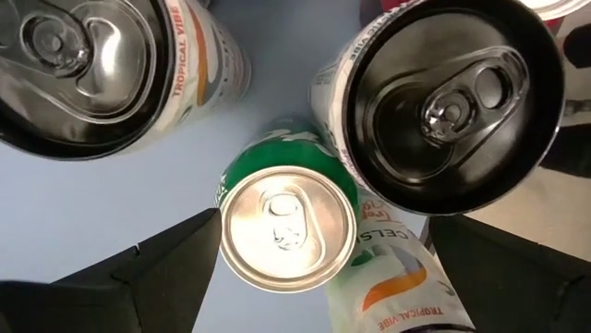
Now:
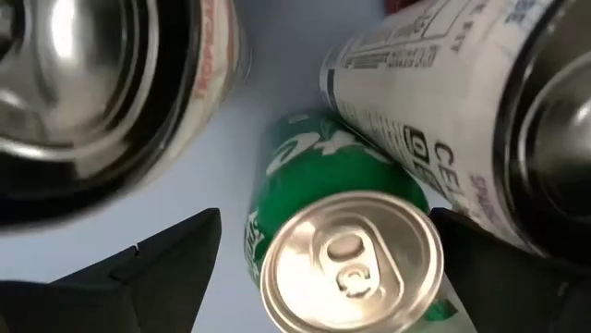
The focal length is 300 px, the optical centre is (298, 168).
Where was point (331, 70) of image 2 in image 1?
[310, 86]
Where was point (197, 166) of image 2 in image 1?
[205, 165]
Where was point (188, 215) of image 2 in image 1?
[196, 206]
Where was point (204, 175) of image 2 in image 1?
[211, 172]
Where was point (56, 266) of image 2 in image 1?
[85, 244]
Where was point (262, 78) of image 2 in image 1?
[262, 93]
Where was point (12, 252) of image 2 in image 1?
[51, 230]
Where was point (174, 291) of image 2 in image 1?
on the gripper
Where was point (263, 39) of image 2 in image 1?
[263, 61]
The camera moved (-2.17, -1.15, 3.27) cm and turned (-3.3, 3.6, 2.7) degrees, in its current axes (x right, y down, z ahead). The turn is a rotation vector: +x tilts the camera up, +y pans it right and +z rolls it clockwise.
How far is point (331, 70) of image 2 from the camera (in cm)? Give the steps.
Same point in image 1: (310, 86)
Lens distortion: small
Corrected for the turn = (310, 86) rotated by (3.3, -3.6, -2.7) degrees = (287, 67)
Parallax in x = 287 − 331 = -44 px
Pixels from centre = 287 − 298 = -11 px
Depth = (focal length × move right − pixels from centre × move ahead) ÷ parallax = (300 × (-2.17) − (-11) × 3.27) ÷ (-44) = (-651 − (-35.97)) ÷ (-44) = -615.03 ÷ (-44) = 14.0 cm
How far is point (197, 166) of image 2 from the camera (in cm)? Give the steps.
Same point in image 1: (205, 165)
Lens distortion: small
Corrected for the turn = (205, 165) rotated by (3.3, -3.6, -2.7) degrees = (183, 152)
Parallax in x = 183 − 197 = -14 px
Pixels from centre = 183 − 298 = -115 px
Depth = (focal length × move right − pixels from centre × move ahead) ÷ parallax = (300 × (-2.17) − (-115) × 3.27) ÷ (-14) = (-651 − (-376.05)) ÷ (-14) = -274.95 ÷ (-14) = 19.6 cm
